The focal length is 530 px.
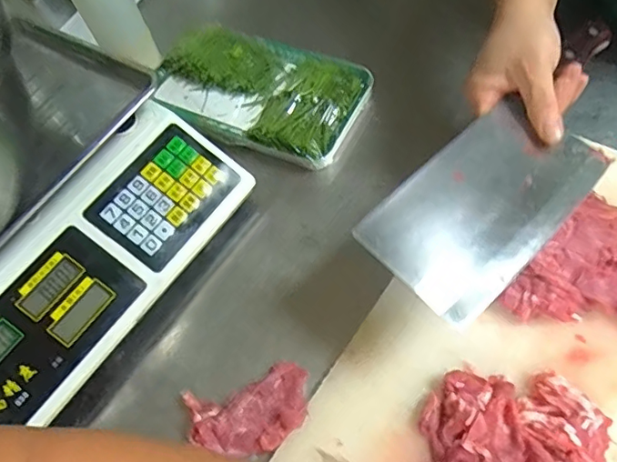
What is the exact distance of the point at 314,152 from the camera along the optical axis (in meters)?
0.528

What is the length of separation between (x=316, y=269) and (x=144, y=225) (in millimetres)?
159

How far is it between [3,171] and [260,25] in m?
0.660

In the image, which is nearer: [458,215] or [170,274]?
[458,215]

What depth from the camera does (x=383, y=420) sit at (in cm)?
40.8

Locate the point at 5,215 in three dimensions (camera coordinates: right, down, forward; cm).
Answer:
(-24.1, -1.3, 42.3)

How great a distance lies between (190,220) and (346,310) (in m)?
0.163

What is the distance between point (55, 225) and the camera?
0.452 meters

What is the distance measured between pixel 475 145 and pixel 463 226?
0.242 ft

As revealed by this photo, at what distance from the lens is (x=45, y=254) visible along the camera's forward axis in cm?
44.7

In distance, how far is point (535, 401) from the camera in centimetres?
38.7

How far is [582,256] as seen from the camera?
0.426 metres

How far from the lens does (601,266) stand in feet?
1.386

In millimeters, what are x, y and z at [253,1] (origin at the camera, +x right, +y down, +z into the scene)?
(-95, -397, 918)

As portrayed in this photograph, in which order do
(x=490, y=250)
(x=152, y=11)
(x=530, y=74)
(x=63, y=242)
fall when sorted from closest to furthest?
1. (x=490, y=250)
2. (x=530, y=74)
3. (x=63, y=242)
4. (x=152, y=11)

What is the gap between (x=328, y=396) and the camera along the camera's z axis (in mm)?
422

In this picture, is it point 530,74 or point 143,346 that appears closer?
point 530,74

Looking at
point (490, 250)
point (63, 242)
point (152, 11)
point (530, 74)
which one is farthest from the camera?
point (152, 11)

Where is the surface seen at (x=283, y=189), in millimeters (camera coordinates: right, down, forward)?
(-26, -43, 548)

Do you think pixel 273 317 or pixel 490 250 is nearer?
pixel 490 250

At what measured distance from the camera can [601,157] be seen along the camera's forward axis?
16.09 inches

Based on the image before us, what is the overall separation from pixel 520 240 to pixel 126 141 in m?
0.351

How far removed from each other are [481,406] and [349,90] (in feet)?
1.131
